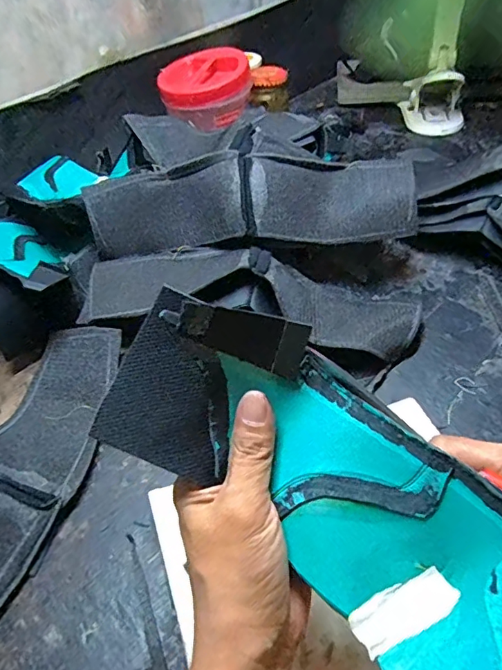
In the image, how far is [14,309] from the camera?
1.509ft

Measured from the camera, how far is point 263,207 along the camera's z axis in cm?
45.8

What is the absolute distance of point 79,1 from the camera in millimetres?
597

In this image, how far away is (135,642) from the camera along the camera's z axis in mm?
315

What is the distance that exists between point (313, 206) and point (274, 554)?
34.9 centimetres

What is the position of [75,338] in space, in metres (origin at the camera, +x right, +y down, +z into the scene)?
(-0.167, 0.003, 0.463)

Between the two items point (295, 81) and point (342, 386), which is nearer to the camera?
point (342, 386)

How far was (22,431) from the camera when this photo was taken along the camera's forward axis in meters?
0.41

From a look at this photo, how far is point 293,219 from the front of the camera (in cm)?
46.9

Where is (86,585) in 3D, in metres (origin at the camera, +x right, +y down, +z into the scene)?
(-0.116, 0.176, 0.343)

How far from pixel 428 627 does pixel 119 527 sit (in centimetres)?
23.9

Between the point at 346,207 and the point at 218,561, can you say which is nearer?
the point at 218,561

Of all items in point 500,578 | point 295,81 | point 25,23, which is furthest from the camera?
point 295,81

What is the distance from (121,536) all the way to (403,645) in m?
0.23

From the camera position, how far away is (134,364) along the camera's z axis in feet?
0.77

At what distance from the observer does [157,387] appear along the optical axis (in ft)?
0.78

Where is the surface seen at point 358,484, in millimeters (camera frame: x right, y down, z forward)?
(51, 71, 230)

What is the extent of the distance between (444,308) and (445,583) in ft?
1.06

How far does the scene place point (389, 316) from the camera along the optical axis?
451mm

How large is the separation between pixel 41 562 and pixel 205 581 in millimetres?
204

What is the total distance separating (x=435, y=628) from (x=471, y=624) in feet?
0.05

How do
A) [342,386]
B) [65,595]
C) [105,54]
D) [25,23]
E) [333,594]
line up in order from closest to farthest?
1. [333,594]
2. [342,386]
3. [65,595]
4. [25,23]
5. [105,54]

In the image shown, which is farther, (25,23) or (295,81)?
(295,81)
